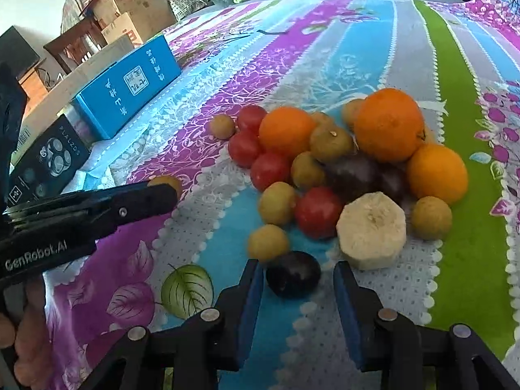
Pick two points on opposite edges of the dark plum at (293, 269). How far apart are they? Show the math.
Physical size ≈ 2.4 cm
Edges: (293, 250), (293, 299)
Size in the image = 299 - 250 = 49 px
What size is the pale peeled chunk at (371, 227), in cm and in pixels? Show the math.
Physical size ≈ 3.7 cm
Edges: (366, 193), (378, 268)
Size in the image = √((378 - 366)² + (268 - 193)²) = 76 px
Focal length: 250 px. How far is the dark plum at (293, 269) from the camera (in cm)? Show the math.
Distance = focal length · physical size / size in the image = 250 · 2.4 / 49 = 12.2 cm
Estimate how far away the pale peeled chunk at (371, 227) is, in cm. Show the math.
Distance = focal length · physical size / size in the image = 250 · 3.7 / 76 = 12.2 cm
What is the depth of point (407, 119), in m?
0.112
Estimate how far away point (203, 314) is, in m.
0.073
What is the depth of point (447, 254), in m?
0.116
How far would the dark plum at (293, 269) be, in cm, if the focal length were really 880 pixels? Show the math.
Distance = focal length · physical size / size in the image = 880 · 2.4 / 49 = 43.1 cm
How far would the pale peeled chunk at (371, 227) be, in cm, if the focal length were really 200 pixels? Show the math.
Distance = focal length · physical size / size in the image = 200 · 3.7 / 76 = 9.7 cm
